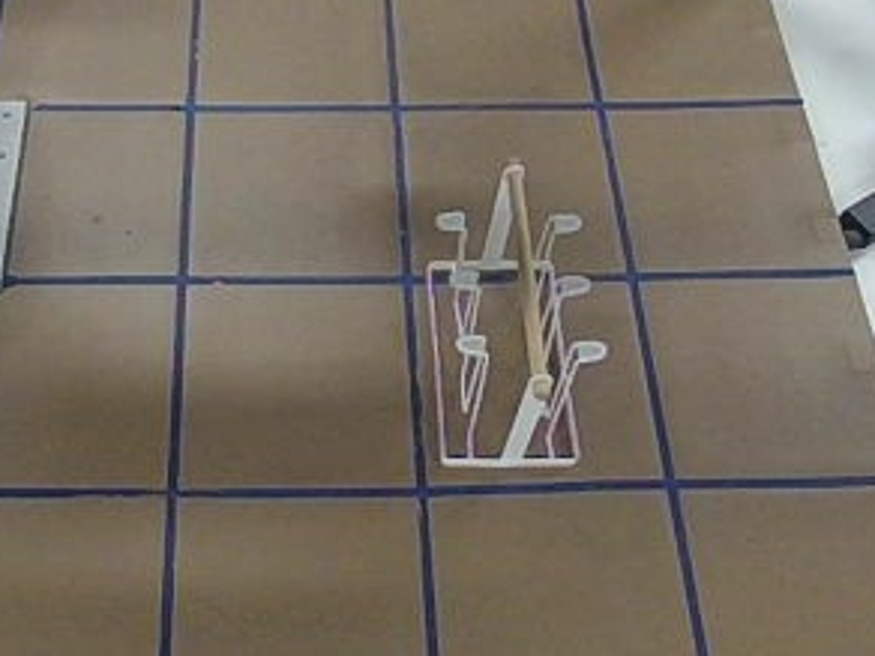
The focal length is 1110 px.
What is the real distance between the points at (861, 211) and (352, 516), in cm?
72.2
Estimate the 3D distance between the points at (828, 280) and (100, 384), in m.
0.774
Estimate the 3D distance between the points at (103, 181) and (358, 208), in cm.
29.0
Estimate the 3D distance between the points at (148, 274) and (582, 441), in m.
0.481
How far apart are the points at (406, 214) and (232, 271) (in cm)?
20.5
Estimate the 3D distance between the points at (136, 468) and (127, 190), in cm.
33.6
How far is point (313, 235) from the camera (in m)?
1.212
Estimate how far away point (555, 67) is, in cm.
132.9
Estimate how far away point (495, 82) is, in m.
1.314
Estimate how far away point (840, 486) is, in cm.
105.8
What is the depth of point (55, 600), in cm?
101.2
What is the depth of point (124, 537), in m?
1.041
